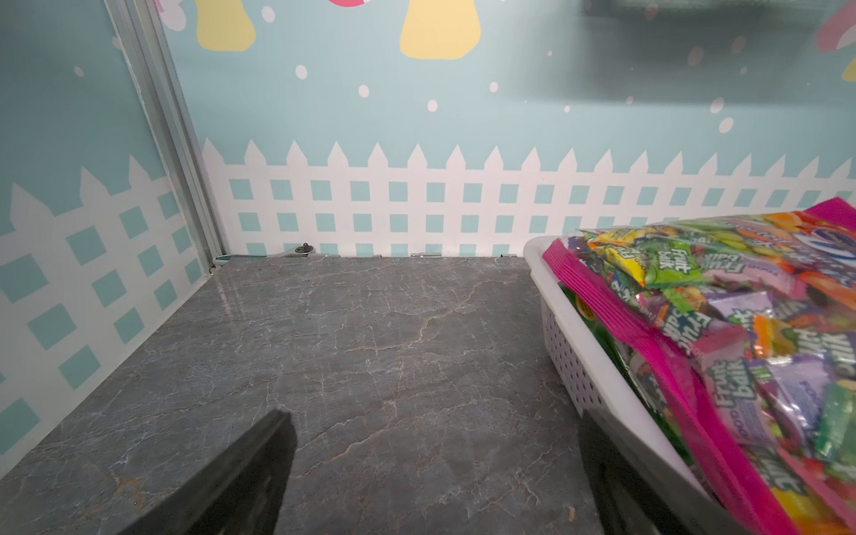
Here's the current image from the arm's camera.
| side shift to align with the white perforated plastic basket seen at <578, 355> (millimetres; use signs: + is right) | 86 |
| tool tip to the white perforated plastic basket seen at <578, 355> along axis (millimetres) | 71 |
